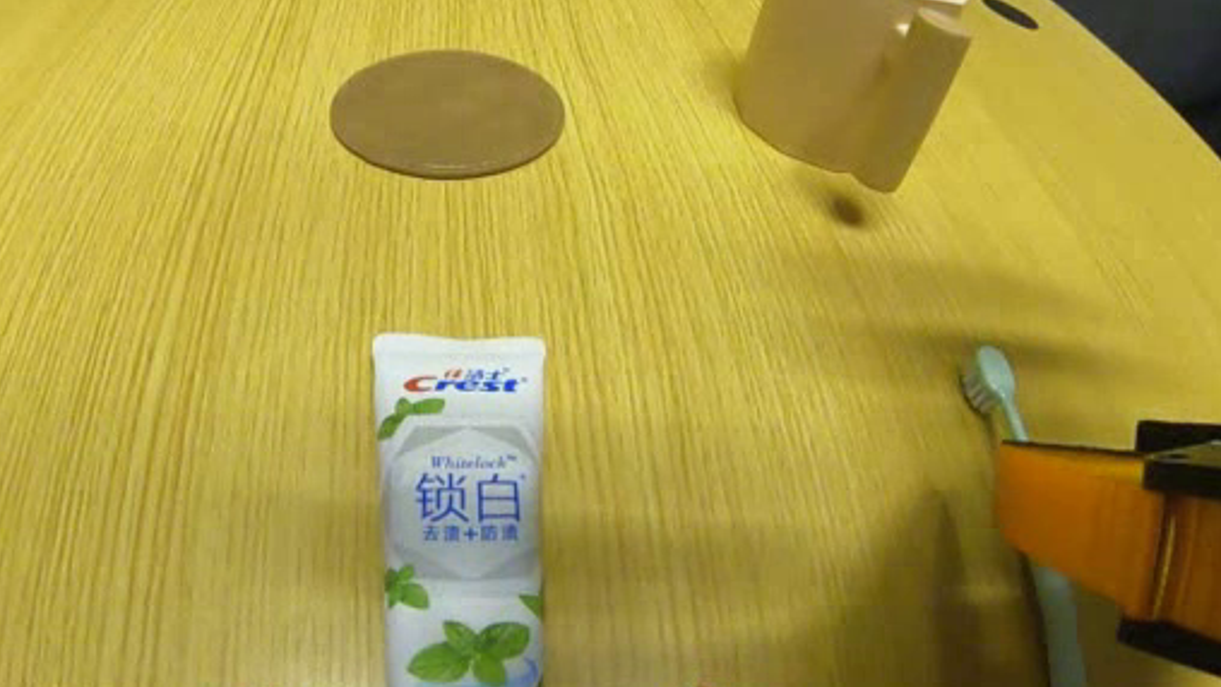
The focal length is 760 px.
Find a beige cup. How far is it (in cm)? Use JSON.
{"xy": [852, 78], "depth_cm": 22.0}
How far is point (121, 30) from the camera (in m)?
0.29
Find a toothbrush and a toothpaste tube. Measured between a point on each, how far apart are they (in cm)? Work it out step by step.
Toothbrush: pixel (1065, 678), depth ≈ 14.8 cm
Toothpaste tube: pixel (460, 611), depth ≈ 13.9 cm
Difference in the image plane ≈ 16.3 cm
Depth difference = 14.8 - 13.9 = 0.9 cm
Straight-line distance = sqrt(difference in the image plane^2 + depth difference^2) = sqrt(16.3^2 + 0.9^2) = 16.3 cm
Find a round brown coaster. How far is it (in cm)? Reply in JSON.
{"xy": [448, 114], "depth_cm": 25.5}
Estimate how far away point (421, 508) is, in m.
0.15
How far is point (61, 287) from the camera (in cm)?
20.2
